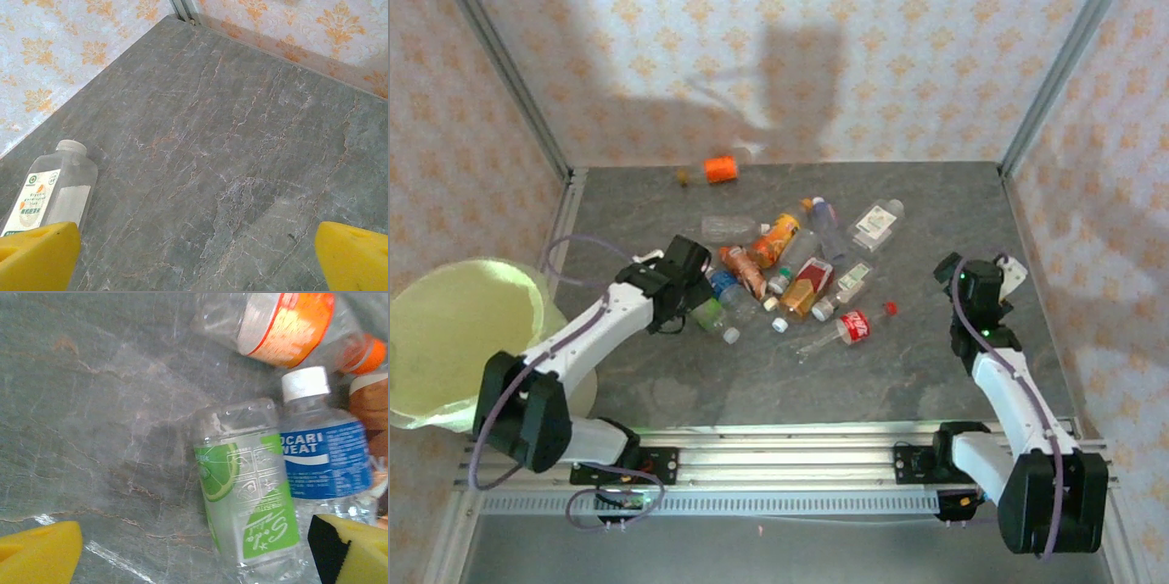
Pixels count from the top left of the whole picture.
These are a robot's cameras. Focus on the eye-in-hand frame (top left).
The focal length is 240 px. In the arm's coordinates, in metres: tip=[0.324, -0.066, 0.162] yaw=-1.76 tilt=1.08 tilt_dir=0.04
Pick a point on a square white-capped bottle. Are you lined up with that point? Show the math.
Square white-capped bottle: pixel (51, 194)
Going straight down, the gripper lands at: (264, 268)
Offset right in the image ≈ -0.226 m
Offset up in the image ≈ 0.081 m
Image right, in the arm's axes = (cos(yaw), sin(yaw)) = (cos(-1.76), sin(-1.76)) = (-0.188, -0.982)
Image up, in the arm's axes = (-sin(yaw), cos(yaw)) = (0.982, -0.188)
Move = offset right × image right + offset up × image up = -0.226 × (-0.188, -0.982) + 0.081 × (0.982, -0.188) = (0.122, 0.207) m
New position = tip + move = (0.324, -0.066) + (0.122, 0.207) = (0.446, 0.141) m
Distance to move = √(0.122² + 0.207²) = 0.240 m
Lined up (within 0.02 m)? 0.240 ≥ 0.02, so no
